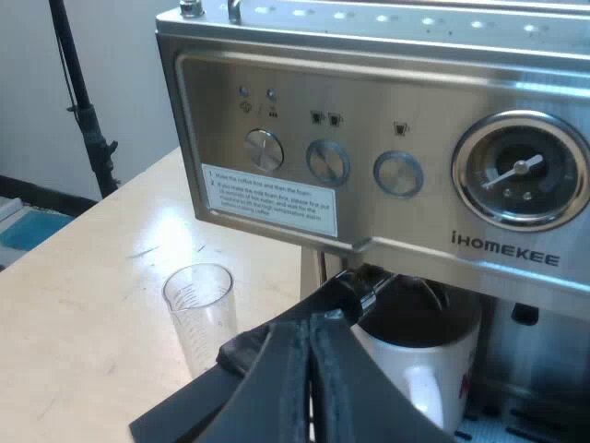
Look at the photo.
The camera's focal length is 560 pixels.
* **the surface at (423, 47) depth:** 19.3 cm
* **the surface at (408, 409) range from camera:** 7.8 cm
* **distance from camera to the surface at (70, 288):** 60.7 cm
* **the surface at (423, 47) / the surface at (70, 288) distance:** 52.1 cm
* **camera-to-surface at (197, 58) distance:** 23.3 cm
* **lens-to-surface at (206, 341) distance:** 42.8 cm
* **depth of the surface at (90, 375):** 50.5 cm
